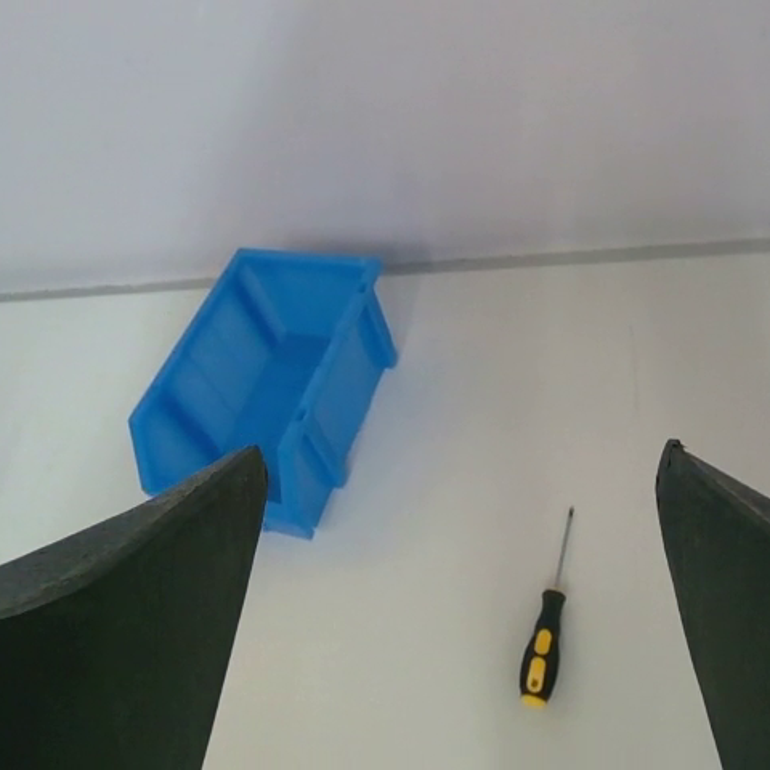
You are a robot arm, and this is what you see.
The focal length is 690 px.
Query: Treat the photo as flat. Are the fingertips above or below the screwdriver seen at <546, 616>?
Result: above
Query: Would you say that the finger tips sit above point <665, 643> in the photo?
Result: yes
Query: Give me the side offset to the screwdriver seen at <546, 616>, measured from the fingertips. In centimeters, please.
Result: 6.0 cm right
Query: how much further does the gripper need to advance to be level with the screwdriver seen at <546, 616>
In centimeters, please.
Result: 10.4 cm
